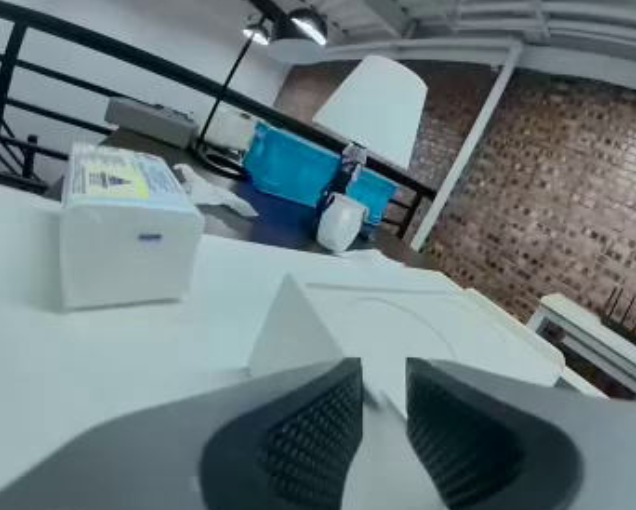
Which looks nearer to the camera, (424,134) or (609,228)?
(609,228)

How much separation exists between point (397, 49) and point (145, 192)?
388.7 centimetres

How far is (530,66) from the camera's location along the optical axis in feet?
5.341

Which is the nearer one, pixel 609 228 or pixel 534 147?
pixel 609 228

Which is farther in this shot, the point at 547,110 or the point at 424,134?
the point at 424,134

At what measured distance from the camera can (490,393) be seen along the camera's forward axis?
0.231ft

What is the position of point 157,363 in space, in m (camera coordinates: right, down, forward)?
(-0.106, 0.071, 0.177)

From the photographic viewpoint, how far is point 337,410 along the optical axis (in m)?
0.096

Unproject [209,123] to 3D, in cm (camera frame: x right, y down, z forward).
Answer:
(-32.4, -36.2, 75.5)

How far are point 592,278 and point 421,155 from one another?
189.4 cm

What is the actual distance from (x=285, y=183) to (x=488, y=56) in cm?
266.5

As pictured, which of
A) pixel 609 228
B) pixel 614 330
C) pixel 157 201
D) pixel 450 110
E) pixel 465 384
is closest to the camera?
pixel 465 384

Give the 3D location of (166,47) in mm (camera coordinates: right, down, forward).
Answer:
(-2798, -3394, 3983)

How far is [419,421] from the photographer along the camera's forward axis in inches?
3.85

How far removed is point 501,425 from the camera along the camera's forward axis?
55 mm

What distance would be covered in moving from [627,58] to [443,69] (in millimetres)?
1833

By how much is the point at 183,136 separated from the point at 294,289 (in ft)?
2.401

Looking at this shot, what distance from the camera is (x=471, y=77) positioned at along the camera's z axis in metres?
2.148

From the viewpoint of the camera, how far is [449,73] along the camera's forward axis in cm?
236.8

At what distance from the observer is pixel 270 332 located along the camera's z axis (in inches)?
6.99

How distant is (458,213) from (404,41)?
7.505 feet

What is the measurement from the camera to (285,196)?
2.330ft

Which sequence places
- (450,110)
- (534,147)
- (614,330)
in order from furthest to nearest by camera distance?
(450,110), (534,147), (614,330)
